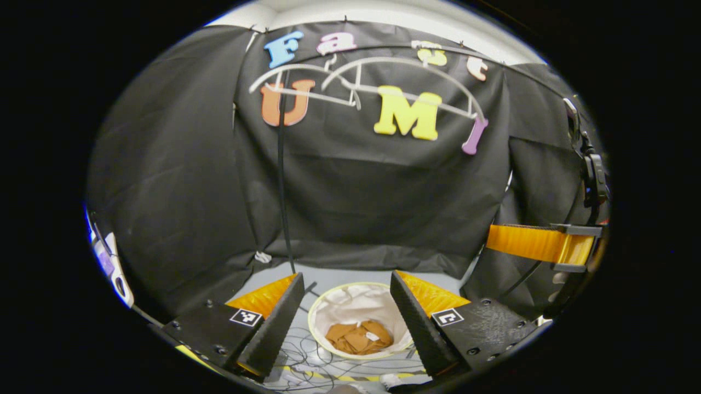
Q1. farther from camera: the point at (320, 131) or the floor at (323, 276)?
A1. floor at (323, 276)

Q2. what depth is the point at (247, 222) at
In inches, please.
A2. 41.0

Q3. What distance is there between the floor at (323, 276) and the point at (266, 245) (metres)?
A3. 0.508

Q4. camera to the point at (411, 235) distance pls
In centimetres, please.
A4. 108.2

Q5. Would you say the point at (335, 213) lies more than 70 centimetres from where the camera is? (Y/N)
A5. Y

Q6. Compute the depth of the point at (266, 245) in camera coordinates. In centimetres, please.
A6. 120.2

